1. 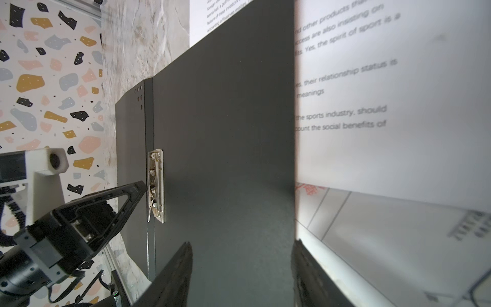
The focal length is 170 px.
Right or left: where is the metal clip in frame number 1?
left
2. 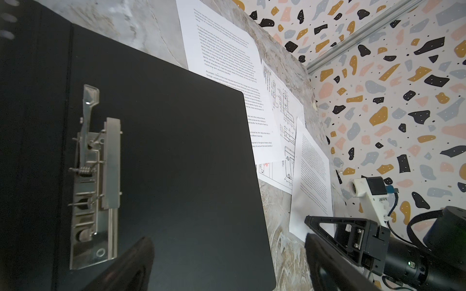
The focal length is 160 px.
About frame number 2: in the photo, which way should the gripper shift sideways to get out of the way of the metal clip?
right
